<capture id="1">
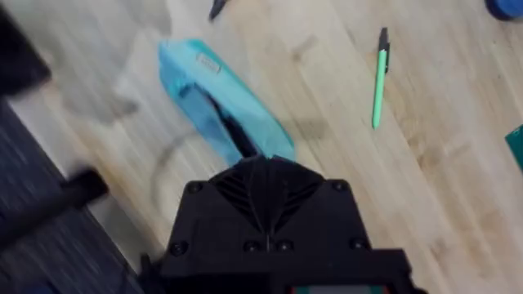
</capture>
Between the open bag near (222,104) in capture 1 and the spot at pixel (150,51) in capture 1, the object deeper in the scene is the spot at pixel (150,51) in capture 1.
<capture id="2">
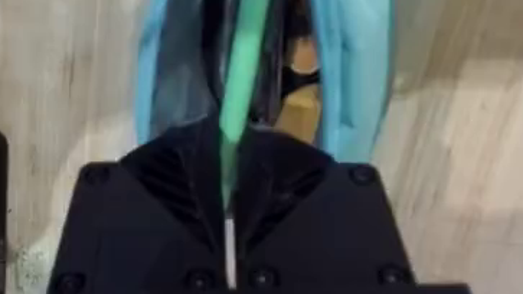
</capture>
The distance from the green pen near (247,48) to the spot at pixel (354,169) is 0.055m.
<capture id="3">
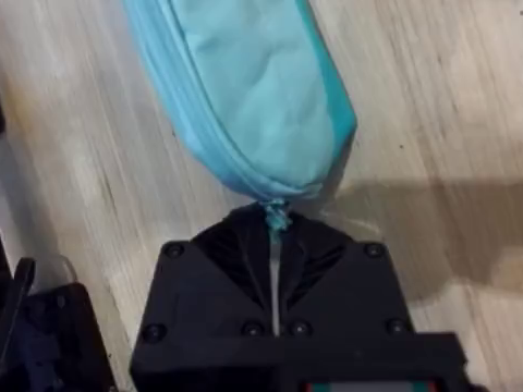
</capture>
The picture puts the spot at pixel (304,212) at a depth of 0.230m.
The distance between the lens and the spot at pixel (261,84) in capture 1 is 0.425m.
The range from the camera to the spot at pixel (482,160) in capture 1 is 0.476m.
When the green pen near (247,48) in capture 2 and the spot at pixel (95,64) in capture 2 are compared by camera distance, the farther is the spot at pixel (95,64) in capture 2.
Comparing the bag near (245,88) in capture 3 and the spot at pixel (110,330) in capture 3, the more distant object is the spot at pixel (110,330) in capture 3.
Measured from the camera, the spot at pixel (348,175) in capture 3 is 0.220m away.
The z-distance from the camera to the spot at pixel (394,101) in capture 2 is 0.273m.
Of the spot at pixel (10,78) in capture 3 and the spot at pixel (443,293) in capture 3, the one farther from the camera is the spot at pixel (10,78) in capture 3.
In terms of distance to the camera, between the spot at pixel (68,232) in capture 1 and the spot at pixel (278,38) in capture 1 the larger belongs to the spot at pixel (68,232) in capture 1.
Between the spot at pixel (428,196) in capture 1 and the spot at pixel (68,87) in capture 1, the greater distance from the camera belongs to the spot at pixel (428,196) in capture 1.
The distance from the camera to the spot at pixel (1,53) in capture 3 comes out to 0.296m.
